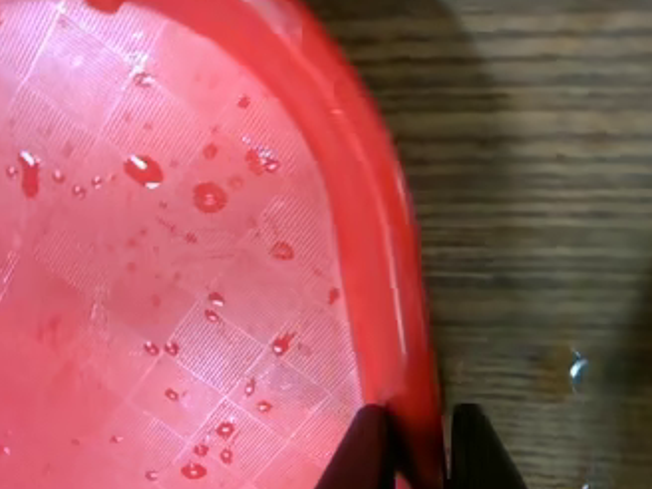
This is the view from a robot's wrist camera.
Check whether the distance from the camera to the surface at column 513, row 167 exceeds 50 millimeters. yep
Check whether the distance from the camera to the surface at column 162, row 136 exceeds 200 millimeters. nope
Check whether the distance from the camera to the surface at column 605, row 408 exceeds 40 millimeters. yep
